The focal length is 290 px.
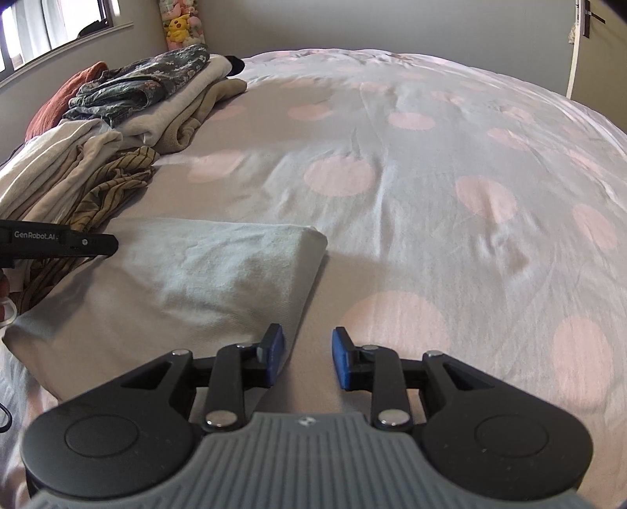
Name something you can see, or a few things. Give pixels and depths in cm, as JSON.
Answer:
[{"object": "folded grey garment", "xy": [188, 282], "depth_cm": 16.5}, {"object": "bed", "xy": [451, 165], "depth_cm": 28.9}]

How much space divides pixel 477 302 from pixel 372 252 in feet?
0.287

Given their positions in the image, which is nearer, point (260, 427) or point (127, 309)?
point (260, 427)

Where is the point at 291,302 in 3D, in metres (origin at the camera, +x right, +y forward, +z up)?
(-0.009, 0.157, -0.021)

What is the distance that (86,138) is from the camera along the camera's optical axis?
27.5 centimetres

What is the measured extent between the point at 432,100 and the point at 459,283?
0.413m

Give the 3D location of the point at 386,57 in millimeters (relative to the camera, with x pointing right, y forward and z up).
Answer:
(245, 737, 650)

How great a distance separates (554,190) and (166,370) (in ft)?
1.305

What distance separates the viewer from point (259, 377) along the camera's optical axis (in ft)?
0.298

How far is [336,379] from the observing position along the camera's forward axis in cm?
15.8

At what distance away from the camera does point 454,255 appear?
20.9cm

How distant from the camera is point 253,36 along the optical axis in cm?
151.1

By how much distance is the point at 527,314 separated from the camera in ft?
0.545

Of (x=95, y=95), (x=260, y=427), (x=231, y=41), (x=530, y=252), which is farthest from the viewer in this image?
(x=231, y=41)

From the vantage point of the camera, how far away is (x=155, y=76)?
0.329 m

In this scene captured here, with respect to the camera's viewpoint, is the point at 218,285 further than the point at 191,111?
No

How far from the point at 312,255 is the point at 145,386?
127 millimetres

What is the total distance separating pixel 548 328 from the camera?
6.11 inches
